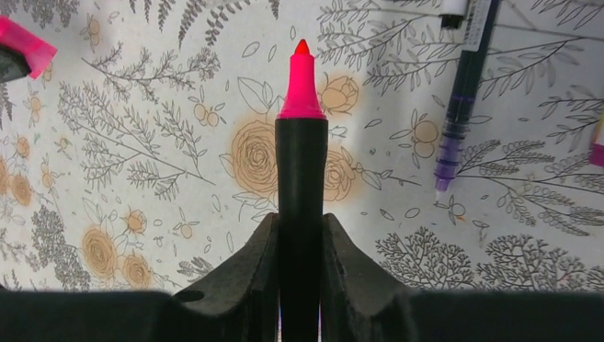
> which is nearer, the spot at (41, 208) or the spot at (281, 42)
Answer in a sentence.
Depth-wise, of the spot at (41, 208) and the spot at (281, 42), the nearer is the spot at (281, 42).
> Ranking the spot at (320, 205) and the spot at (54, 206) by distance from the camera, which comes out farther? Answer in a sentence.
As for the spot at (320, 205) and the spot at (54, 206), the farther away is the spot at (54, 206).
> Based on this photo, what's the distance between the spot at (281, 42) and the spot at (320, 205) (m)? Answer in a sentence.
distance from the spot at (281, 42) to the spot at (320, 205) is roughly 0.110 m
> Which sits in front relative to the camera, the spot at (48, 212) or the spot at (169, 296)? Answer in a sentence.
Between the spot at (48, 212) and the spot at (169, 296), the one more in the foreground is the spot at (169, 296).
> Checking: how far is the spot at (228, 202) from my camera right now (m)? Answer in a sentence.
The range from the camera to the spot at (228, 202) is 0.234 m.
